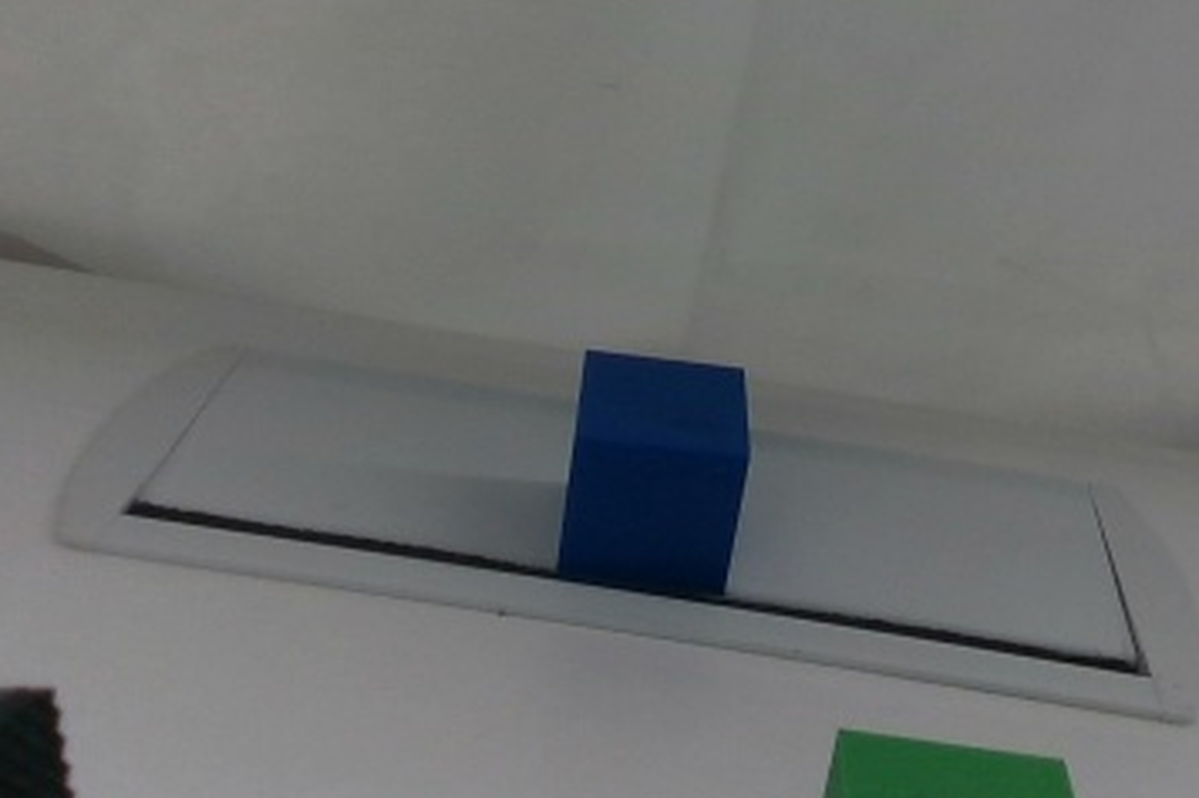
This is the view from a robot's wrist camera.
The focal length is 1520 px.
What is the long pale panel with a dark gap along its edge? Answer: It looks like a flap or cover set into the desk.
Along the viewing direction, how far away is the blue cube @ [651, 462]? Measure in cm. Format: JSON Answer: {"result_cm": 40.6}
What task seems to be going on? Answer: Picking up or arranging blocks
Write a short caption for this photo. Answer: Coloured blocks sit on a pale desk with a built-in flap.
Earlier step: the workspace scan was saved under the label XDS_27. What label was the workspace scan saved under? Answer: XDS_27
